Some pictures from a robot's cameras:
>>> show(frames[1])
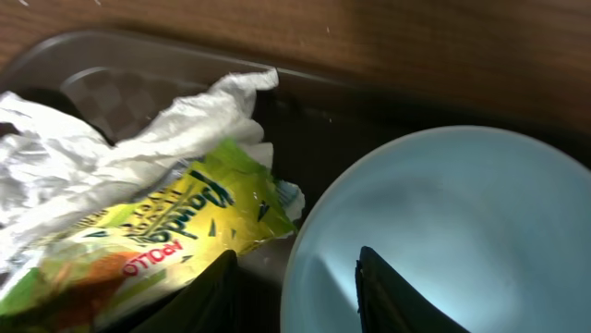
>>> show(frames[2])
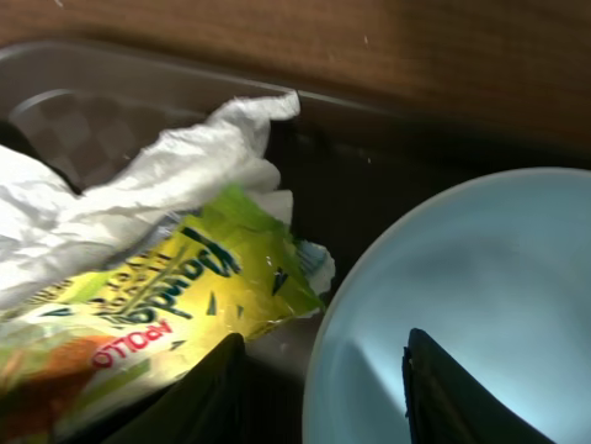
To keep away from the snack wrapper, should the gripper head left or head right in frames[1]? right
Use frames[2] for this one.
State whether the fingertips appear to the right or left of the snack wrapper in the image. right
